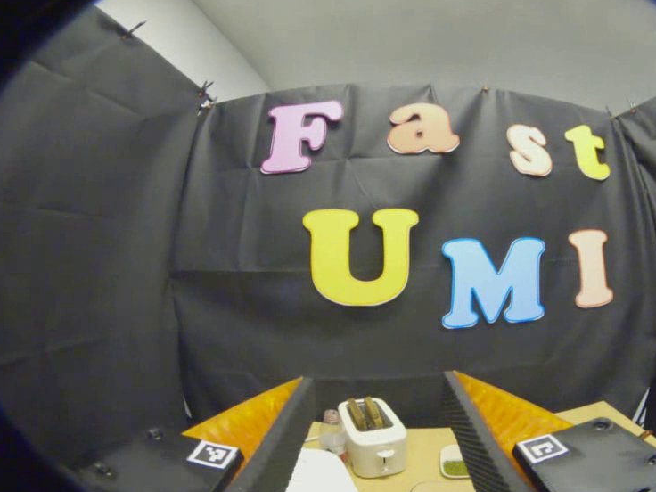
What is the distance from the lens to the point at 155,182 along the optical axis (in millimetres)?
911

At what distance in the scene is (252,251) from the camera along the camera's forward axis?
95.8 centimetres

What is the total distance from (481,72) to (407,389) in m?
2.90

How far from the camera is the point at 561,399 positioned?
0.63 m

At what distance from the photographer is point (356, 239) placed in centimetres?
90.8

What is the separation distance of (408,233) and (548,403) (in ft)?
2.98

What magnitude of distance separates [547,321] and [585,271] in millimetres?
251

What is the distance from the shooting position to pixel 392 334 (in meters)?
0.84

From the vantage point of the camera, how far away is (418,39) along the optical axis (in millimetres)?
1739

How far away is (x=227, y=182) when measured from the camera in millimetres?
1031

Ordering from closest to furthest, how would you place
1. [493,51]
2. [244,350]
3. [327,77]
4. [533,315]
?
[533,315] < [244,350] < [493,51] < [327,77]

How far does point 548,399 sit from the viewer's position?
650 mm

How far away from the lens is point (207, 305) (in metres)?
0.96

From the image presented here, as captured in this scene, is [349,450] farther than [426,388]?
No

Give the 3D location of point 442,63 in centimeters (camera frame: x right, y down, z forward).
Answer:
(96.2, -195.0, 197.0)

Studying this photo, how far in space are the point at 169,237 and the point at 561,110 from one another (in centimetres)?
174.4

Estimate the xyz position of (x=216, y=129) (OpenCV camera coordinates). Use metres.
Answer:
(-0.512, -0.575, 1.096)

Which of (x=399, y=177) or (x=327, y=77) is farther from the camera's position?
(x=327, y=77)

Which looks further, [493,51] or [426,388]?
[493,51]

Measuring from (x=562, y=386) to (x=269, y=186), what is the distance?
1.37 meters

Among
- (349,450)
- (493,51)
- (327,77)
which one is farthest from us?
(327,77)

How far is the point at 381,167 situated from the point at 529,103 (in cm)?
76.3

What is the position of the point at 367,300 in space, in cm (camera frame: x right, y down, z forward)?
(12.1, 19.5, 86.6)
